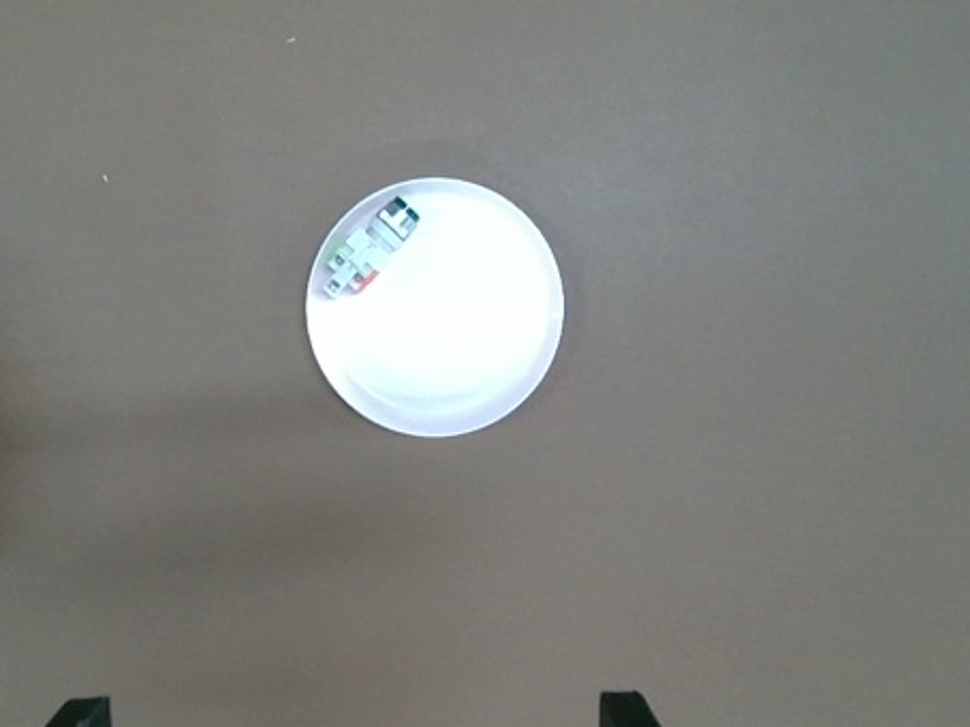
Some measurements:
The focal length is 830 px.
Operator: Quick check: the plate wider than 12cm? Yes or no?
Robot: yes
